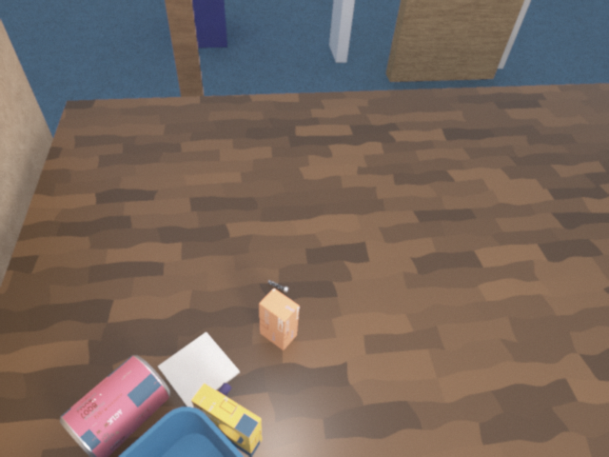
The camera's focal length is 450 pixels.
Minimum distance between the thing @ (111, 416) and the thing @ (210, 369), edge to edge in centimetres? roughly 1.2 centimeters
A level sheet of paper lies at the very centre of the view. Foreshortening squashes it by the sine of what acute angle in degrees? roughly 48°
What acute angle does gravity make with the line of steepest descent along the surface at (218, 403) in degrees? roughly 90°
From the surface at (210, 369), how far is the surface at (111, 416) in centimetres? roughly 14.6 centimeters
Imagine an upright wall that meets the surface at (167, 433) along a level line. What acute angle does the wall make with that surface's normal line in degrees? roughly 90°
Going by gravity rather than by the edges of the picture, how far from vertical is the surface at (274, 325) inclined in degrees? roughly 0°
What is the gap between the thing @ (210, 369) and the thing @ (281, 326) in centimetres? roughly 6.1 centimeters
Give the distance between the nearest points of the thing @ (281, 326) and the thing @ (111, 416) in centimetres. roughly 15.2 centimeters
